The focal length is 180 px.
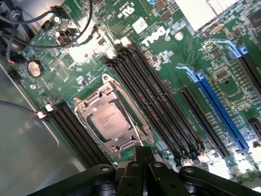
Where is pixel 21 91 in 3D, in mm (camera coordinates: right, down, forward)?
(-157, -9, 259)

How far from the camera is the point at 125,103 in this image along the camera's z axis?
221 millimetres

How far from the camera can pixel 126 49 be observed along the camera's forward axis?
0.19 metres

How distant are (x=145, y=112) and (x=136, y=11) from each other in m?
0.11

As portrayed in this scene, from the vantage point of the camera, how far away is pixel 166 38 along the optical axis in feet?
0.62

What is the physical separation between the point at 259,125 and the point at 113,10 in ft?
0.63

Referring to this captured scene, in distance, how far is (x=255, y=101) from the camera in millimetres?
182

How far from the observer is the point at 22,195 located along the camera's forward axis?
194mm

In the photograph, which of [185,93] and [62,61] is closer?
[185,93]

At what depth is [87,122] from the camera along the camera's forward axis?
0.24 metres

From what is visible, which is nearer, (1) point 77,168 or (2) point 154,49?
(2) point 154,49

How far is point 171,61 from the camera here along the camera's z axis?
0.19 meters

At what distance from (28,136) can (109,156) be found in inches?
4.38

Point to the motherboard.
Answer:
(179,58)

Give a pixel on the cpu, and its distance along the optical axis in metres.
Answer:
(110, 121), 0.228 metres

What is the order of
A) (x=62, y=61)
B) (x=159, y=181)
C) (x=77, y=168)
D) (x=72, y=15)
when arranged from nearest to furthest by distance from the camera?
(x=159, y=181) → (x=72, y=15) → (x=62, y=61) → (x=77, y=168)

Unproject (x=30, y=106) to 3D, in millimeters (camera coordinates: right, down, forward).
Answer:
(-145, 12, 259)

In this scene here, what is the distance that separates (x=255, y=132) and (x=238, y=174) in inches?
2.34

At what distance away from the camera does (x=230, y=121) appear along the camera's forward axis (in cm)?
18.5
